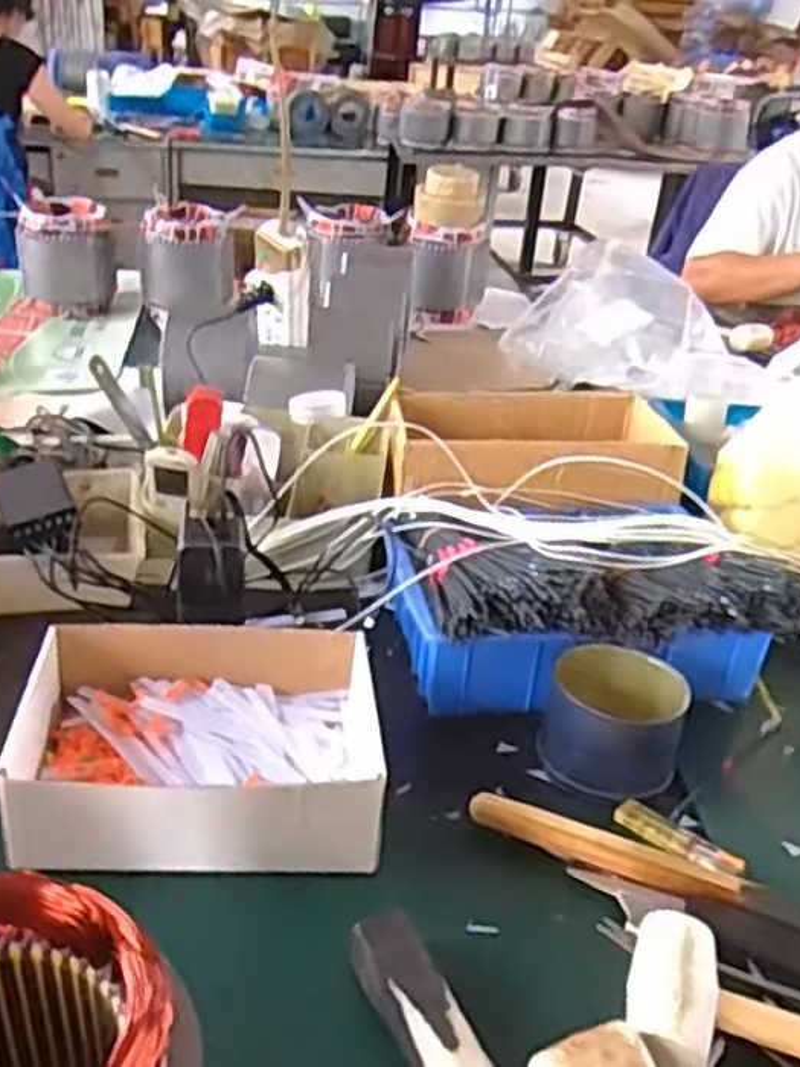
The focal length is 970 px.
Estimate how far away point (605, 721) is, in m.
0.694
